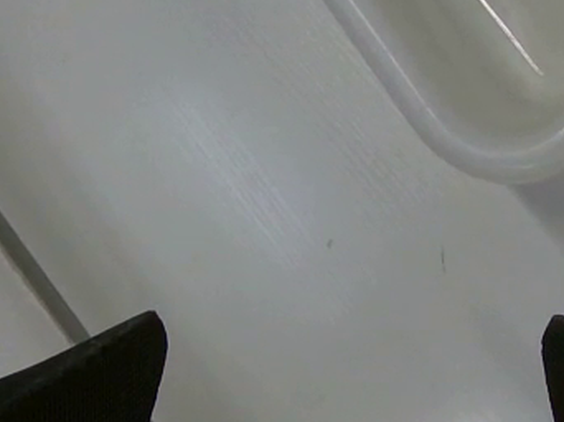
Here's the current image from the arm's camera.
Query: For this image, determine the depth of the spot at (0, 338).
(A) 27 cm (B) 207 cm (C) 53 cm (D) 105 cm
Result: C
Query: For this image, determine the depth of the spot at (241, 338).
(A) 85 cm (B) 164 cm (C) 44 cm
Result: C
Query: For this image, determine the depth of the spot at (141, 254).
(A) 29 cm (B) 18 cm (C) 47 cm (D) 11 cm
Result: C
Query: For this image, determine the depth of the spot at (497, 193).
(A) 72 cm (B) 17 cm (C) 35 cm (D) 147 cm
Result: C
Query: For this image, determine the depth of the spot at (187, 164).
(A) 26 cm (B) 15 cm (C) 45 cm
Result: C
